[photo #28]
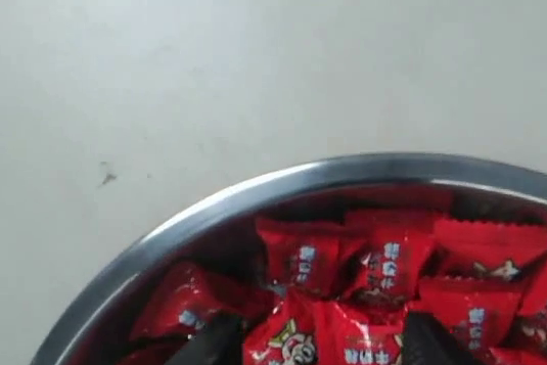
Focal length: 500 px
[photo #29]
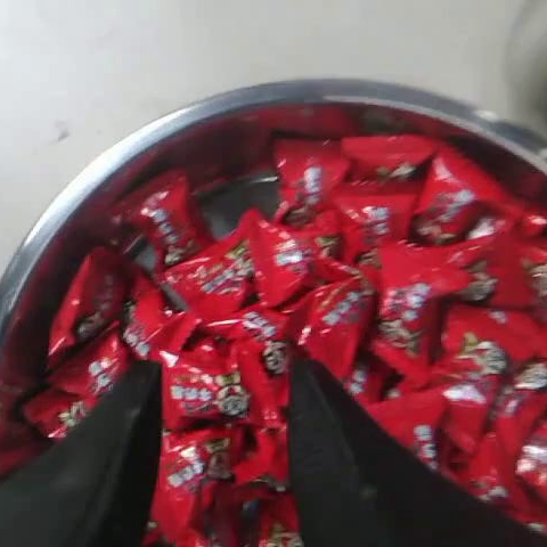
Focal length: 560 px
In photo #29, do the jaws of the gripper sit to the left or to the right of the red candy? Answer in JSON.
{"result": "right"}
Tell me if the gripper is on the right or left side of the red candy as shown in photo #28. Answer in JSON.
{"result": "left"}
